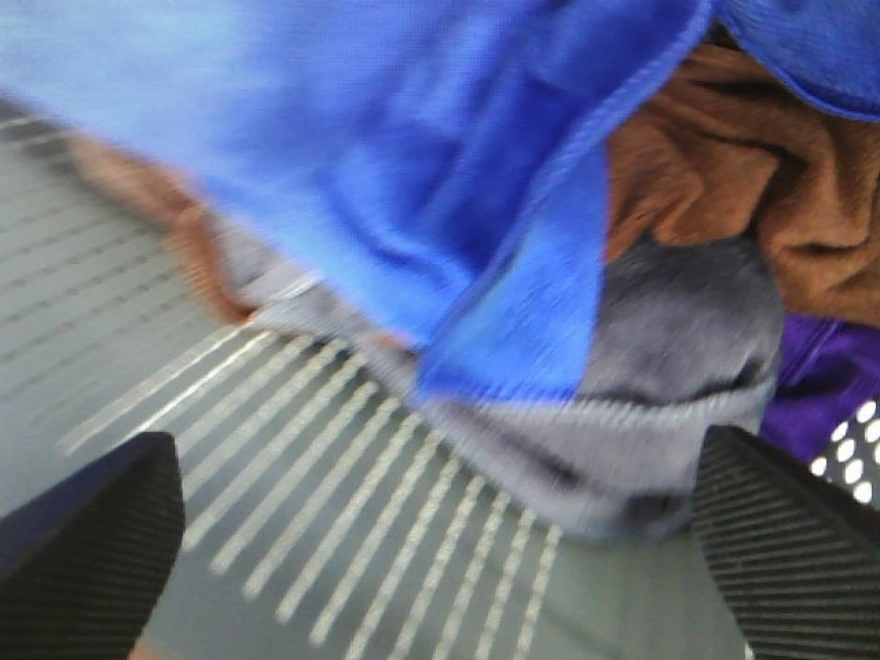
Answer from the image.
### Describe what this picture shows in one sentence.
A gripper with two dark ridged fingers is above a pile of blue, brown, grey and purple cloths lying on a grey slotted surface.

### Along the approach direction, how far must the gripper still advance to reach the towel at (371, 151), in centimeters? A rough figure will do. Return JSON.
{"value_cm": 9}

### Measure the gap from the fingertips to the brown cloth at (715, 180). (Unit: centimeters) A rough figure will do. Return JSON.
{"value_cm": 12}

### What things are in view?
Blue, brown, grey and purple cloths, a grey slotted surface, two dark gripper fingers

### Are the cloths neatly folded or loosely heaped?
Loosely heaped

